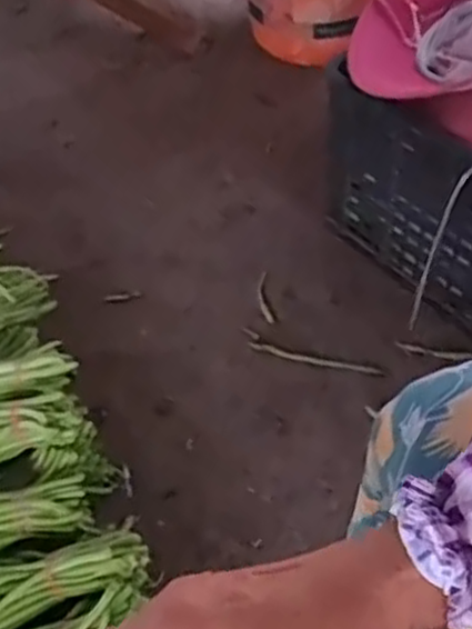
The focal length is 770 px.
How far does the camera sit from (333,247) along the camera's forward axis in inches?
43.05

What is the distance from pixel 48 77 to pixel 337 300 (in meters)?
0.716

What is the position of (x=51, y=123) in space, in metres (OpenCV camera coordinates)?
(-0.310, -0.321, 1.301)

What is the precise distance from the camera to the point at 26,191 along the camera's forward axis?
123.6 cm

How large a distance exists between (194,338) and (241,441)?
16.9cm

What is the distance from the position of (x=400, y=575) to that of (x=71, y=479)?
55.2 cm

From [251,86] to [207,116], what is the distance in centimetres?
13.4

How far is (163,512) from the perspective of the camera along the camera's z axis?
2.806 feet

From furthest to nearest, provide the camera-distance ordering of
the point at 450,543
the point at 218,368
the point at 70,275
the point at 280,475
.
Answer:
the point at 70,275, the point at 218,368, the point at 280,475, the point at 450,543

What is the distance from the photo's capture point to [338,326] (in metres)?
1.008

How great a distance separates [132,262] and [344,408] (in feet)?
1.276

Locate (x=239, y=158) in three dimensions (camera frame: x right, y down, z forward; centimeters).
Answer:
(0.5, -25.7, 125.6)

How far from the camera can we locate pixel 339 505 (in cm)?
83.6

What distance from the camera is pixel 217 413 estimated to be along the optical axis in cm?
90.8

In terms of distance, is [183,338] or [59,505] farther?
[183,338]

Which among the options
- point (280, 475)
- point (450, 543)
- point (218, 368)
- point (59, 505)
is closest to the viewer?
point (450, 543)

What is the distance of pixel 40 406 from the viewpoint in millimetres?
797

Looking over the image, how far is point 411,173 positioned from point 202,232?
35.2 cm

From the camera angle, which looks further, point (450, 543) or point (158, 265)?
point (158, 265)

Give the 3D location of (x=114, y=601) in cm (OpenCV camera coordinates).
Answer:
(-10.6, 25.2, 70.5)

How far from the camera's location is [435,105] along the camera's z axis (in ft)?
2.781

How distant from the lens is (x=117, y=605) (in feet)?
2.316

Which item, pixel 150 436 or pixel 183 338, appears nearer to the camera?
pixel 150 436
